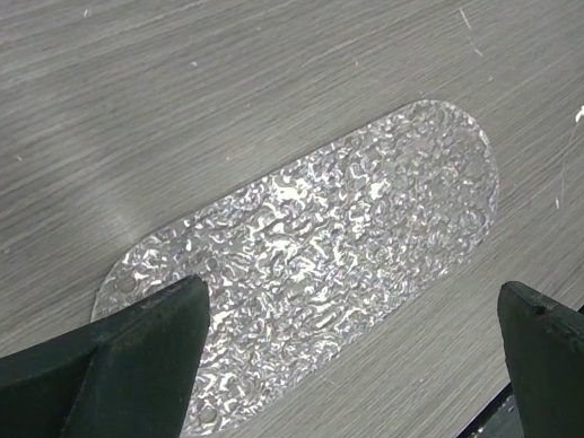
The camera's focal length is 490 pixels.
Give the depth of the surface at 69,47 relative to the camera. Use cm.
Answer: 25.1 centimetres.
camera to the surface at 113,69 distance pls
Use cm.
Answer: 25.8 centimetres.
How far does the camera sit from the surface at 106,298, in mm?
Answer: 255 millimetres.
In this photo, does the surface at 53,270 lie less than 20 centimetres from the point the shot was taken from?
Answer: No.
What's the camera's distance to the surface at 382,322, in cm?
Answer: 31.8 centimetres.
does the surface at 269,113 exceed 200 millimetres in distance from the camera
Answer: Yes.
